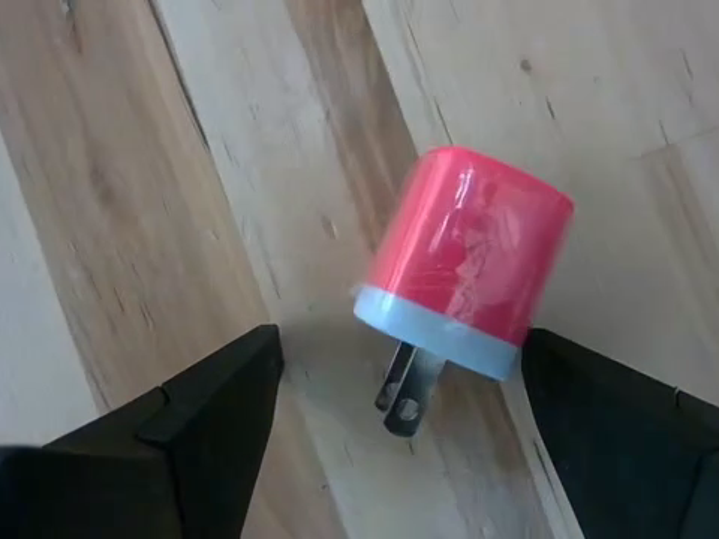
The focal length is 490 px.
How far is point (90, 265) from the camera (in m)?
0.099
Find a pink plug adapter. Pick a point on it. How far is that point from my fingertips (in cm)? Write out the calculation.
Where the fingertips would meet: at (401, 358), depth ≈ 11.0 cm
Pink plug adapter: at (463, 270), depth ≈ 7.2 cm
Forward = object depth - fingertip depth = 7.2 - 11.0 = -3.8 cm
Right of the fingertips ≈ 0.6 cm
Down from the fingertips ≈ -2.0 cm
Distance = √(forward² + right² + down²) = √((-3.8)² + 0.6² + (-2.0)²) = 4.3 cm
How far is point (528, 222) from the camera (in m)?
0.073
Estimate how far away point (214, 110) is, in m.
0.099
